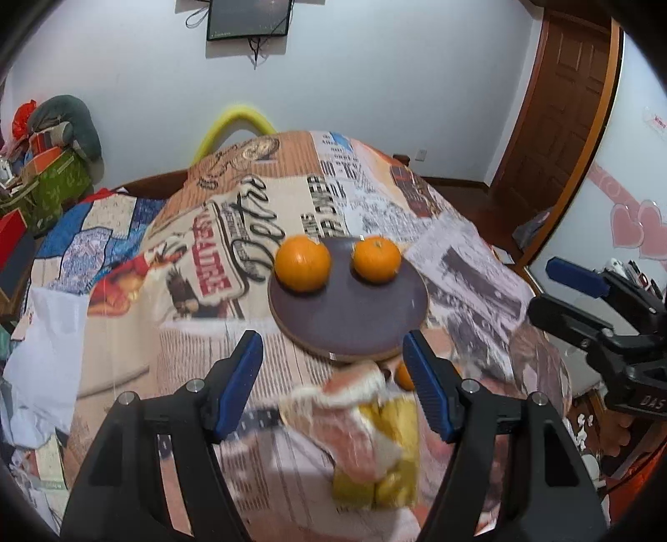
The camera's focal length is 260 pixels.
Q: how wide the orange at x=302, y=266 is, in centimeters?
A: About 6.5 cm.
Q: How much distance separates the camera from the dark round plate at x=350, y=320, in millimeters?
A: I'd say 289 mm.
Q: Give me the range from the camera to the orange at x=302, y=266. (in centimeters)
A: Close to 27.9 cm.
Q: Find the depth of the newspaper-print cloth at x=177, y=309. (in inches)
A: The camera is 9.9 in from the newspaper-print cloth at x=177, y=309.
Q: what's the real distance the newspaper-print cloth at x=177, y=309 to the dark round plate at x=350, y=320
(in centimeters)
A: About 20.2 cm.
